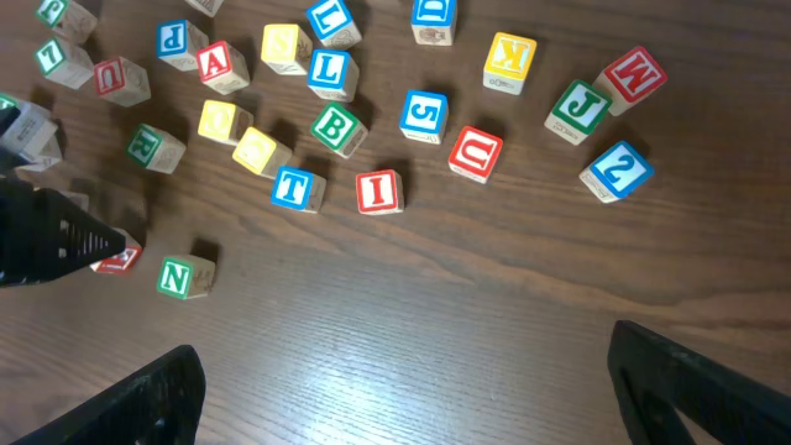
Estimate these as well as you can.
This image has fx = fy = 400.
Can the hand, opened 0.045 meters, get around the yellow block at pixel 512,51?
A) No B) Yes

B

